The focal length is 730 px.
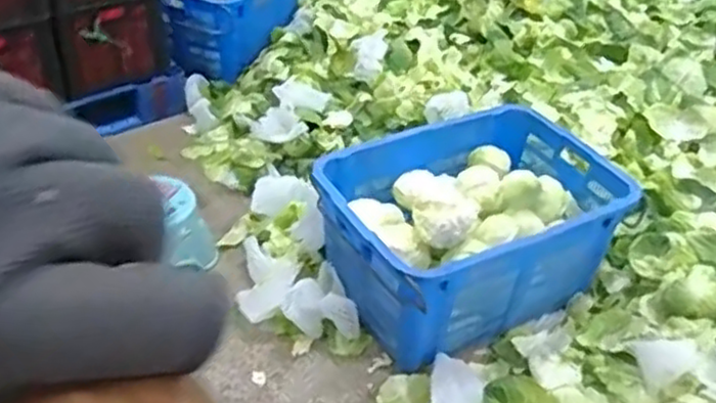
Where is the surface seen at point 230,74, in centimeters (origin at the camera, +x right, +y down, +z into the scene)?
(-43.8, -43.8, 252.2)

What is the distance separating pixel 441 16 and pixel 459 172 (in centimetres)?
100.6

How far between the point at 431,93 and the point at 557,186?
654 millimetres

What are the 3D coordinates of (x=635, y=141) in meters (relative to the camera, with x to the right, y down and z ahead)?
(0.805, -0.174, 2.125)

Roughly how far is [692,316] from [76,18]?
179.3 centimetres

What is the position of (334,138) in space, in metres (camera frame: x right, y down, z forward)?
(-0.070, -0.191, 2.227)

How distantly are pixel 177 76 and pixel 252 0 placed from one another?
376 millimetres

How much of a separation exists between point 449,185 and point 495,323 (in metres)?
0.358

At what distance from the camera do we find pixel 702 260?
5.754 ft

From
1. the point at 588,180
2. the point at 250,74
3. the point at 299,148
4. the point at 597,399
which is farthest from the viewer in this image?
the point at 250,74

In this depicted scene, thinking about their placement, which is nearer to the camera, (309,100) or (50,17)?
(50,17)

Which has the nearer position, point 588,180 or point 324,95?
point 588,180

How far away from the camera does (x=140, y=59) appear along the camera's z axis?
7.416 ft

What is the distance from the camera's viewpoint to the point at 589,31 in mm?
2611

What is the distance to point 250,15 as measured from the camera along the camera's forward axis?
2492mm

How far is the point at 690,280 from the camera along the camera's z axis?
171.8cm

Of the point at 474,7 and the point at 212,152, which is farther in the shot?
the point at 474,7

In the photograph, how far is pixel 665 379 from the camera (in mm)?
1616

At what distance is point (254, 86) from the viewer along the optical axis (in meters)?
2.415

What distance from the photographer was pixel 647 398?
1.609m

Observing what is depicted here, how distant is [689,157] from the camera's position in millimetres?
2139

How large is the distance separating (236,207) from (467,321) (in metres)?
0.795

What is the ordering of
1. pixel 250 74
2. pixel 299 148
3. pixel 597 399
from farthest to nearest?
1. pixel 250 74
2. pixel 299 148
3. pixel 597 399
